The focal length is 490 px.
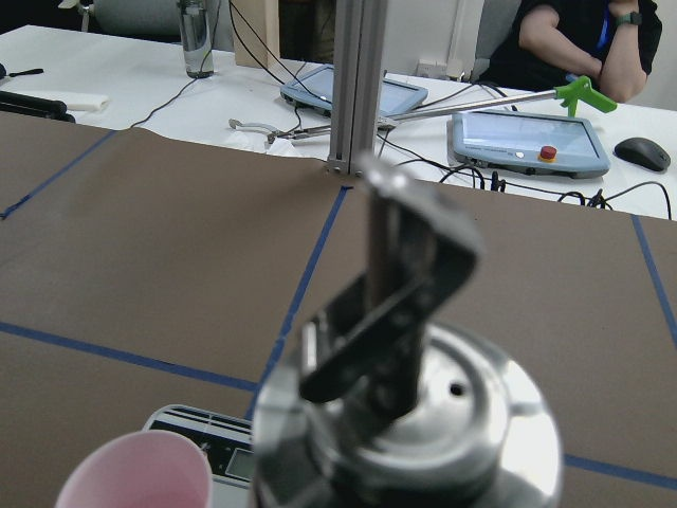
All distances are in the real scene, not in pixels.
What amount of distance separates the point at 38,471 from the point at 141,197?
375 millimetres

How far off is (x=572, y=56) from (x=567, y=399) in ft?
4.699

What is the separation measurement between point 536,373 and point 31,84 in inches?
49.73

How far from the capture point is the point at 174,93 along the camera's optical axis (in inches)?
45.56

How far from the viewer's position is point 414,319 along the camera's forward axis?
0.153 metres

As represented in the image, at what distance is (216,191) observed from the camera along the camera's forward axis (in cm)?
67.4

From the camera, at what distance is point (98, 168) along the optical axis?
2.314 feet

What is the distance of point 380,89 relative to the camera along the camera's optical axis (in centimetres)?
63.5

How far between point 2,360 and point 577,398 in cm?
52.7

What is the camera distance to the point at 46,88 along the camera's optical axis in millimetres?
1148

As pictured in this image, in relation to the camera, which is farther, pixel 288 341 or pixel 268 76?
pixel 268 76

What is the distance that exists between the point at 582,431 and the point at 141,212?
55.1 centimetres

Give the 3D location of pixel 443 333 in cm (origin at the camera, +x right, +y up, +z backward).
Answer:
(4.3, -3.4, -20.3)

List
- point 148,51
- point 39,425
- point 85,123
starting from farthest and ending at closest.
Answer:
point 148,51
point 85,123
point 39,425

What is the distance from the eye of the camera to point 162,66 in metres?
1.289

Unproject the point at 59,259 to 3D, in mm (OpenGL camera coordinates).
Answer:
(-317, -8, -554)

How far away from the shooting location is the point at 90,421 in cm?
40.5

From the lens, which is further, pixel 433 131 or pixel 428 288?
pixel 433 131

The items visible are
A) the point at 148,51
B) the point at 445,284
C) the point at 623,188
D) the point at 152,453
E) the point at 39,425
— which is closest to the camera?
the point at 445,284

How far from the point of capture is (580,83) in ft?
3.381

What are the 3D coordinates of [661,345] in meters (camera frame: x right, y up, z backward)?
(0.330, -0.096, -0.500)

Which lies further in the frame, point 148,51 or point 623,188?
point 148,51

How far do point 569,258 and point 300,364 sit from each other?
516 mm
